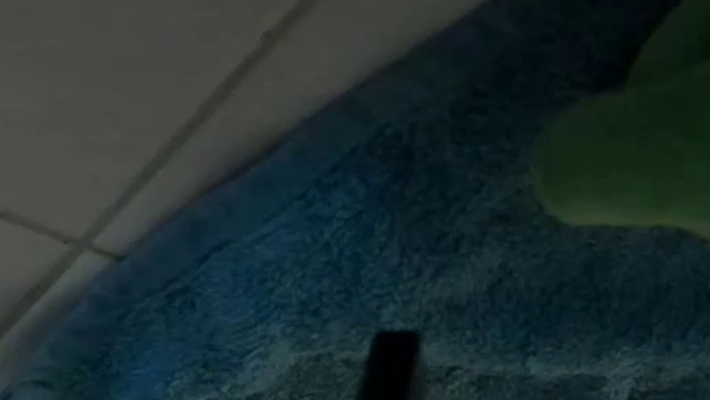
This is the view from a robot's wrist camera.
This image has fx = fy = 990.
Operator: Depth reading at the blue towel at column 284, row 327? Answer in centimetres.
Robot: 21.9cm
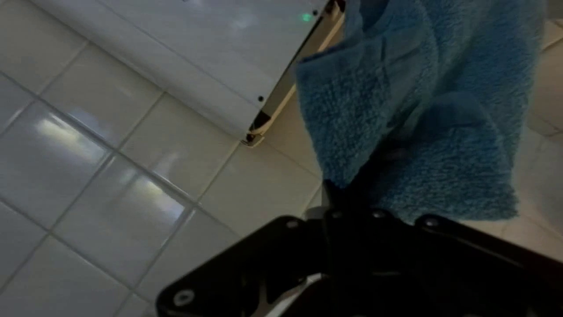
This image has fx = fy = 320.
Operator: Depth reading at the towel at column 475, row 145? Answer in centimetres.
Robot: 14.5cm
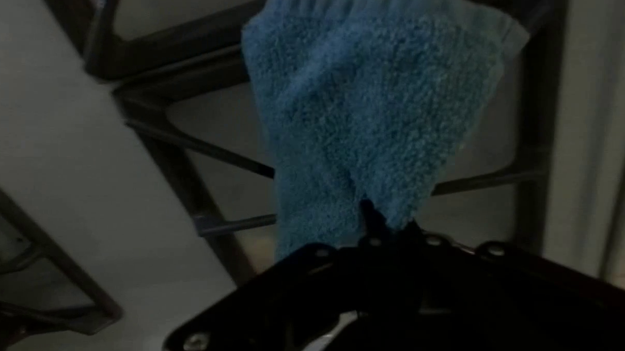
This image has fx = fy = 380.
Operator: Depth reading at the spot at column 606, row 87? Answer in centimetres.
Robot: 21.8cm
